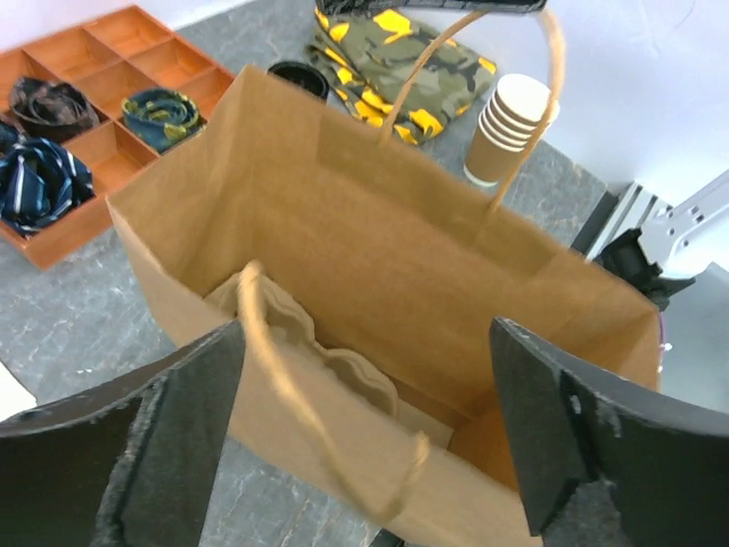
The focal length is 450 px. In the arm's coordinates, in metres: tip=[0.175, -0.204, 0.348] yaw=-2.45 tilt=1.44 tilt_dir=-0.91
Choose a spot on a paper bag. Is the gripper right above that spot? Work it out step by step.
Paper bag: at (388, 250)
Going straight down, the gripper lands at: (300, 475)
Gap right in the image ≈ 0.039 m
Gap up in the image ≈ 0.119 m
Image right, in the arm's axes = (cos(yaw), sin(yaw)) = (cos(-2.45), sin(-2.45)) = (-0.770, -0.638)
Image up, in the arm's axes = (-sin(yaw), cos(yaw)) = (0.638, -0.770)
Move = gap right × image right + gap up × image up = 0.039 × (-0.770, -0.638) + 0.119 × (0.638, -0.770) = (0.046, -0.117) m
Target = tip + move = (0.175, -0.204) + (0.046, -0.117) = (0.221, -0.321) m
Distance to move = √(0.046² + (-0.117)²) = 0.126 m
Lined up (within 0.02 m)? 0.126 ≥ 0.02, so no
